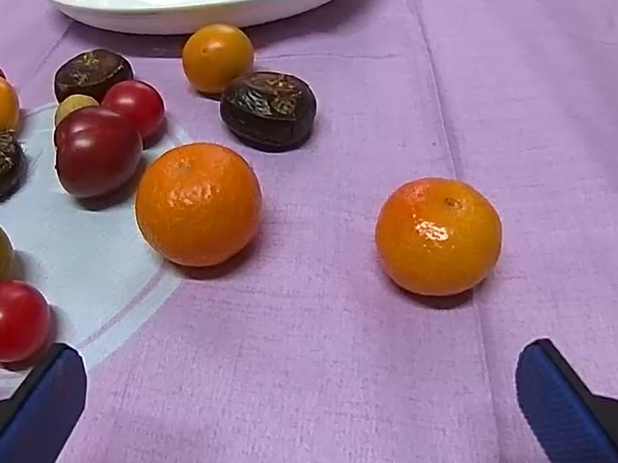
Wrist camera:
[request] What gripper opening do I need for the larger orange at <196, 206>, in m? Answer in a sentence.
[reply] Measured across, the larger orange at <196, 206> comes to 0.044 m.
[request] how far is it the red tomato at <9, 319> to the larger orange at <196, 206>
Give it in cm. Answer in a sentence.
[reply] The actual distance between the red tomato at <9, 319> and the larger orange at <196, 206> is close to 7.4 cm.
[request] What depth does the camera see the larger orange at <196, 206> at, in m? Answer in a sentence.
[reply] The larger orange at <196, 206> lies at roughly 0.167 m from the camera.
